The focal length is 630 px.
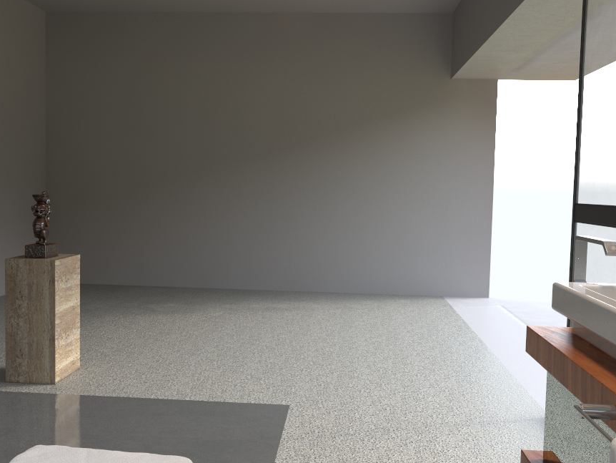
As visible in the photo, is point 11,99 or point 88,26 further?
point 88,26

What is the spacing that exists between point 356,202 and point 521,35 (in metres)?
2.61

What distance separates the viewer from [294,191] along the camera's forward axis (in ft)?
22.6

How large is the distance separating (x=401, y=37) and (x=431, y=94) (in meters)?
0.68

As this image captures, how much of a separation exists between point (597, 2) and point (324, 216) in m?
4.31

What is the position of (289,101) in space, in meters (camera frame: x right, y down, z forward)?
(-0.20, -1.40, 6.83)

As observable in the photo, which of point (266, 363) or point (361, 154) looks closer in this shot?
point (266, 363)

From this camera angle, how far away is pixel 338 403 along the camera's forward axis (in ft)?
11.0

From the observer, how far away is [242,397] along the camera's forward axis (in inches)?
134

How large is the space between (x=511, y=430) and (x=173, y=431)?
1589 mm

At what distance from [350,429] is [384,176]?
4175mm

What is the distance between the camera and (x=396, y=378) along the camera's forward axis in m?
3.81

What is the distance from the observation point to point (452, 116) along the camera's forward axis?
6736 millimetres

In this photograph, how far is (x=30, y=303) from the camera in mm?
3507

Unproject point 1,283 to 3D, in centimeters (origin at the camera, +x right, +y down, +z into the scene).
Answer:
(-302, 51, 621)

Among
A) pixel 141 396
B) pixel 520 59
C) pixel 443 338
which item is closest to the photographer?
pixel 141 396

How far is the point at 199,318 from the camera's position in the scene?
5.38m

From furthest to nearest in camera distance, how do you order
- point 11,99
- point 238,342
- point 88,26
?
1. point 88,26
2. point 11,99
3. point 238,342

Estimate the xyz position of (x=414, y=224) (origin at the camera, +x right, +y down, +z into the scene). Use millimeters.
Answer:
(1150, -77, 6838)

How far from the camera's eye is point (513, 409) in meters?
3.32

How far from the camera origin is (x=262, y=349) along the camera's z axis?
4413 mm

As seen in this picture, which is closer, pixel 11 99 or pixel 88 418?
pixel 88 418

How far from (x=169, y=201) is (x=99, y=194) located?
31.4 inches
